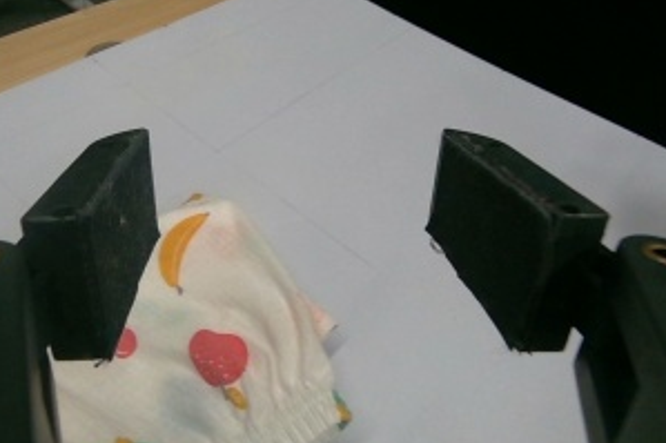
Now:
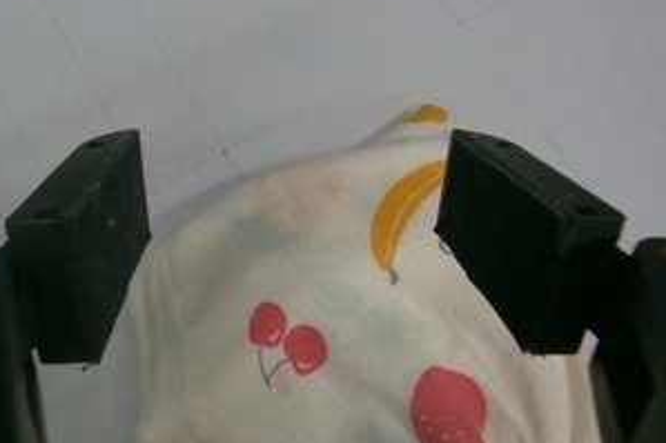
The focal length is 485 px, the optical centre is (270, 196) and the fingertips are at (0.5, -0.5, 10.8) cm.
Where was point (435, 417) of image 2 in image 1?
[204, 353]
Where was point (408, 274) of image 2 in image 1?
[189, 287]
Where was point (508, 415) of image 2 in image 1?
[260, 347]
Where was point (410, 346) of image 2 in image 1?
[192, 324]
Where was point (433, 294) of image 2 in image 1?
[207, 295]
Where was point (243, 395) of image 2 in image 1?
[85, 376]
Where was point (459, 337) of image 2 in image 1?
[225, 313]
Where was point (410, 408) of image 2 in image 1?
[189, 353]
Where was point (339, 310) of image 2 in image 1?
[142, 314]
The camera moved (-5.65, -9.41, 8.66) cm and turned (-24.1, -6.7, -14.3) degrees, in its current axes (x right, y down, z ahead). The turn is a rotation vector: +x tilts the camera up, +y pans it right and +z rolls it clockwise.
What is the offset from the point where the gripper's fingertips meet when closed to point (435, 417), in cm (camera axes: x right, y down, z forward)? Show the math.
Same point in image 1: (204, 353)
Lens distortion: small
Corrected for the turn = (204, 353) rotated by (24.1, 6.7, 14.3) degrees = (253, 132)
Disparity in y = 132 − 417 = -285 px
Pixels from centre = 132 − 196 = -64 px
Depth = (focal length × move down − pixels from centre × move ahead) ÷ disparity = (485 × (-9.41) − (-64) × 8.66) ÷ (-285) = (-4563.85 − (-554.24)) ÷ (-285) = -4009.61 ÷ (-285) = 14.1 cm
Right of the camera = (x − centre x) × depth ÷ focal length = (435 − 270) × 14.1 ÷ 485 = 4.8 cm
Down from the camera = (y − centre y) × depth ÷ focal length = (417 − 196) × 14.1 ÷ 485 = 6.4 cm
Offset = (right, down, depth) − fingertips = (4.8, 6.4, 14.1) − (0.5, -0.5, 10.8) = (4.3, 6.9, 3.3) cm
Between the fingers? no
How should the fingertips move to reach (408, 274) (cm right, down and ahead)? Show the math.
Same point in image 1: (189, 287)
Lens distortion: small
Corrected for the turn = (189, 287) rotated by (24.1, 6.7, 14.3) degrees = (252, 66)
Disparity in y = 66 − 274 = -208 px
Pixels from centre = 66 − 196 = -130 px
Depth = (focal length × move down − pixels from centre × move ahead) ÷ disparity = (485 × (-9.41) − (-130) × 8.66) ÷ (-208) = (-4563.85 − (-1125.8)) ÷ (-208) = -3438.05 ÷ (-208) = 16.5 cm
Right of the camera = (x − centre x) × depth ÷ focal length = (408 − 270) × 16.5 ÷ 485 = 4.7 cm
Down from the camera = (y − centre y) × depth ÷ focal length = (274 − 196) × 16.5 ÷ 485 = 2.7 cm
Offset = (right, down, depth) − fingertips = (4.7, 2.7, 16.5) − (0.5, -0.5, 10.8) = (4.2, 3.2, 5.7) cm
Between the fingers? no
